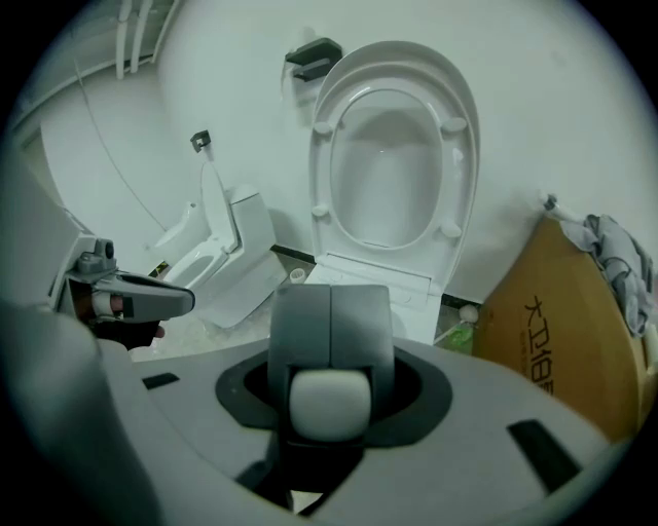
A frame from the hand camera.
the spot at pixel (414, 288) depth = 0.358 m
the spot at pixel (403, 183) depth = 0.316 m
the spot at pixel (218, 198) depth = 0.619 m
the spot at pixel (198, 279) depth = 0.550 m
